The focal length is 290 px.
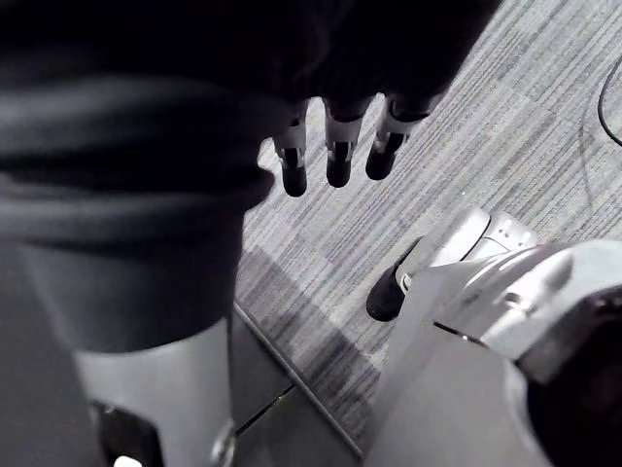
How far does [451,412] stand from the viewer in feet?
0.26

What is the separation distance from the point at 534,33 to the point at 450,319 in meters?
0.66

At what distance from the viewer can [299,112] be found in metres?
0.08

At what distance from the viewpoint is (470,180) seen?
1.740 feet

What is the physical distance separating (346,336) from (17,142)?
1.939 feet

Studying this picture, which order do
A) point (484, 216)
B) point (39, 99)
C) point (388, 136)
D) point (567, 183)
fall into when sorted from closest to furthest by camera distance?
point (39, 99) → point (388, 136) → point (484, 216) → point (567, 183)

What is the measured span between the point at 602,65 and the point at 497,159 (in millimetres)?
221

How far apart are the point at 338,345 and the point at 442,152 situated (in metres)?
0.42

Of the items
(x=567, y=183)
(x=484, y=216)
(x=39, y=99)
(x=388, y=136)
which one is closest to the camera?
(x=39, y=99)

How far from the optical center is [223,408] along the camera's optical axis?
0.274ft

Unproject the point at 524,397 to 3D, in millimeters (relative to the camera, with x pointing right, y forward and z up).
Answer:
(48, 63, -33)

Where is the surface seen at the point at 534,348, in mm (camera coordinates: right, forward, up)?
(57, 72, -26)

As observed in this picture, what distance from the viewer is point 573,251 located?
89 mm

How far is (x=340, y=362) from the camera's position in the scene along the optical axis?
1.927 ft

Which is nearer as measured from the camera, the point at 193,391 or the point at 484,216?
the point at 193,391

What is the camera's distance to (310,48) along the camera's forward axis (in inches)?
2.16

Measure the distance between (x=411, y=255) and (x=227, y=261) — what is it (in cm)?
32.0

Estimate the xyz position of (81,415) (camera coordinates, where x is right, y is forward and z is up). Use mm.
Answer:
(-153, 201, -117)

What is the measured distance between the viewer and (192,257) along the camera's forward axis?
0.204ft

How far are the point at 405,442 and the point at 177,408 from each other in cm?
6.9

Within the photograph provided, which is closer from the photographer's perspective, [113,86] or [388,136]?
[113,86]

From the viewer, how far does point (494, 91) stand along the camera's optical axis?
526 millimetres

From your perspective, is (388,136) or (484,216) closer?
(388,136)
